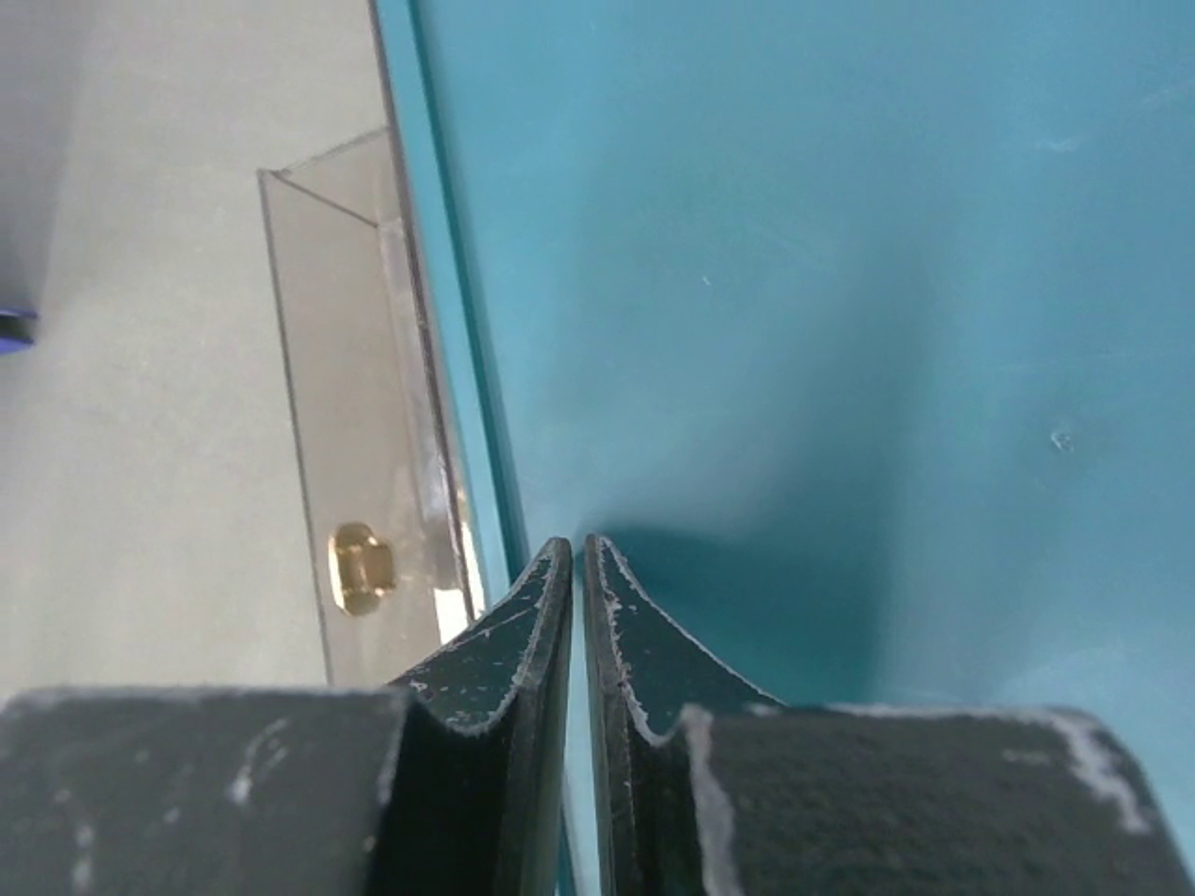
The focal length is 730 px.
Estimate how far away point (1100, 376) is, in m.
0.12
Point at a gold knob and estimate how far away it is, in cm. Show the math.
Position in the image: (359, 555)
Edge pixels: (362, 523), (362, 615)
Size in pixels = 615 − 523 = 92 px
Real size ≈ 3.8 cm
Distance = focal length × real size / size in pixels = 730 × 3.8 / 92 = 30.2 cm
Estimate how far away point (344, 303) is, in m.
0.36
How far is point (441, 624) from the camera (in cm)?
33.8
